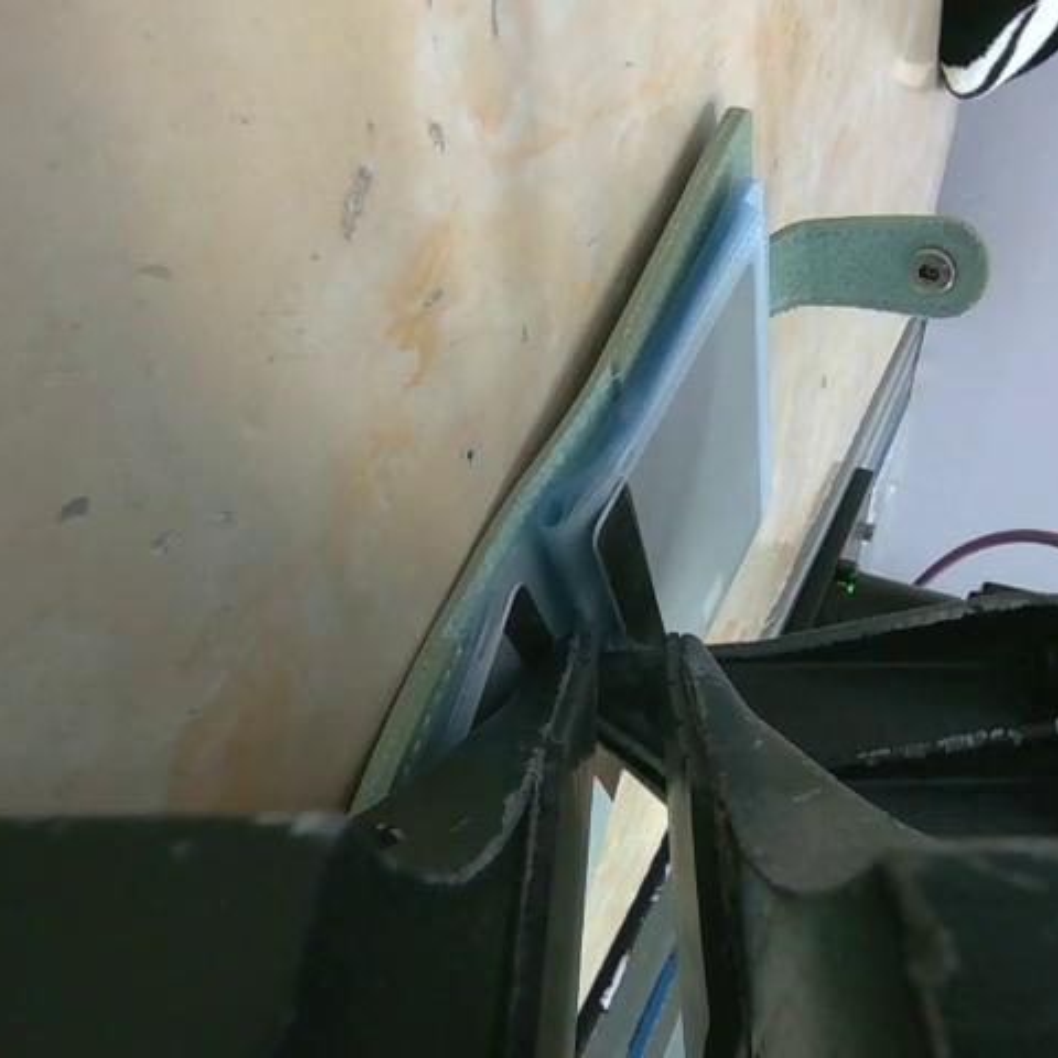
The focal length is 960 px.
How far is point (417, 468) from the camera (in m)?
0.101
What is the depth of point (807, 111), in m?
0.215
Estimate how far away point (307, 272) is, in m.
0.077
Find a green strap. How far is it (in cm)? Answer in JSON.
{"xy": [898, 263], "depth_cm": 18.9}
